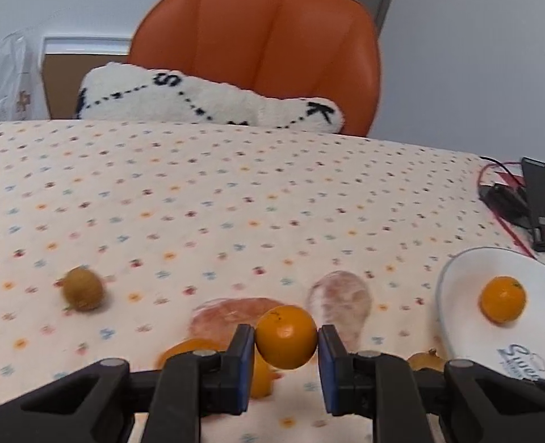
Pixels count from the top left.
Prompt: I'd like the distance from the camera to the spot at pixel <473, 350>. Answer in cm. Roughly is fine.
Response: 27 cm or so.

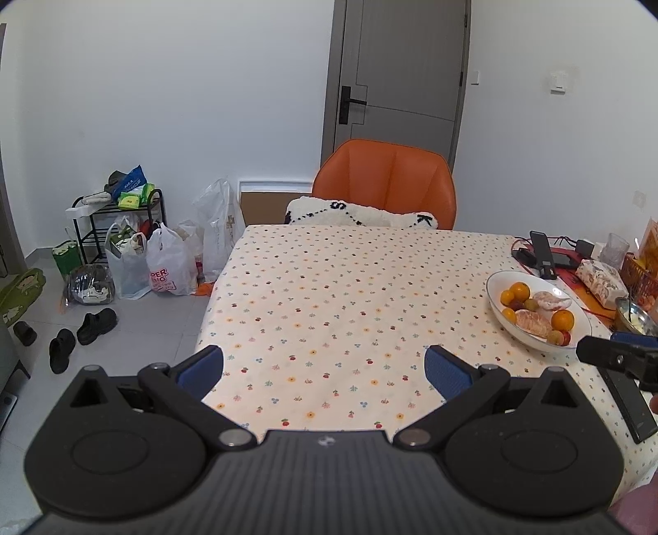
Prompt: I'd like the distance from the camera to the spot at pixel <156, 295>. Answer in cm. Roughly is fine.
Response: 157 cm or so.

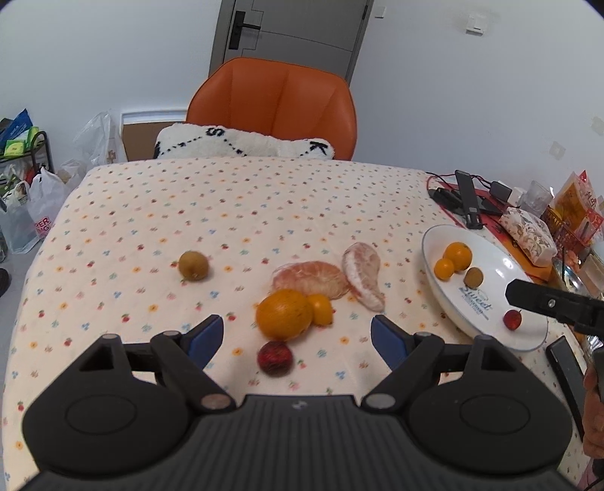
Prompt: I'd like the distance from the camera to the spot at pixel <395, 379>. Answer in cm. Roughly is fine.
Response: 7 cm or so.

